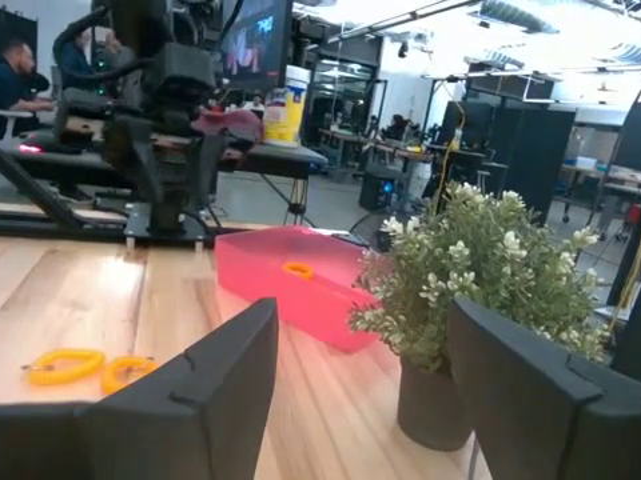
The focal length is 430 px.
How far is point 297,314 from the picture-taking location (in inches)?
20.76

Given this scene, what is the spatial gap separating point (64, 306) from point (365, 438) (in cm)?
36.0

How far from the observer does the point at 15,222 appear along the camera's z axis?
0.664m

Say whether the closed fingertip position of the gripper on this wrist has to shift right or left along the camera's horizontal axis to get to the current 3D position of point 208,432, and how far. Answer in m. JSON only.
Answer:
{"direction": "left", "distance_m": 0.027}

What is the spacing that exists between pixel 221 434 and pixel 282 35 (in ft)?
3.563

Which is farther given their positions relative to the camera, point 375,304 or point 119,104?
point 119,104

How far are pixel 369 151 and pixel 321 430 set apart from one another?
529.7 centimetres

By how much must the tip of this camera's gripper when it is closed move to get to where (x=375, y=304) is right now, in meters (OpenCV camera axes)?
(0.032, 0.032, 0.236)

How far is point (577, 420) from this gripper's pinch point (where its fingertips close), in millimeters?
55

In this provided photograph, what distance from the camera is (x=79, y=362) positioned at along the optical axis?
39.4cm

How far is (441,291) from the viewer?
0.936 feet

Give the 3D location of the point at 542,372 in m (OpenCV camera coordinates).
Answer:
(0.035, 0.021, 0.068)

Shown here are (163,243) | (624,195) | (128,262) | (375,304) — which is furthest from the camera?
(624,195)

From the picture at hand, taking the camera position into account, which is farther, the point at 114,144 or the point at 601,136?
the point at 601,136

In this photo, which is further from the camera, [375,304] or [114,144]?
[114,144]

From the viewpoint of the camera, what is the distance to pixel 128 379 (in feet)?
1.255

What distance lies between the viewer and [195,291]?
1.903 ft

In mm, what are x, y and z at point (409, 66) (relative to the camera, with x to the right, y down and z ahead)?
(1127, -2207, 5477)

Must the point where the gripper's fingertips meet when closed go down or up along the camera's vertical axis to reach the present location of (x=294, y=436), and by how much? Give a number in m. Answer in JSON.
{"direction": "down", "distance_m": 0.139}

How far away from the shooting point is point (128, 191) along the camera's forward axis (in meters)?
1.048

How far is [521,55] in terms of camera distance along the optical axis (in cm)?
528.2

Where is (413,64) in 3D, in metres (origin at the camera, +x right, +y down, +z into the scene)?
(1.177, -2.221, 5.470)

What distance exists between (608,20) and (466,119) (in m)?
2.256

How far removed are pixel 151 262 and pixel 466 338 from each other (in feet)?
2.049

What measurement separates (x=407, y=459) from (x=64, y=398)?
281 millimetres

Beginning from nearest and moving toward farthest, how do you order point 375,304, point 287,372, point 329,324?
point 375,304 < point 287,372 < point 329,324

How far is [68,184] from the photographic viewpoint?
3.284ft
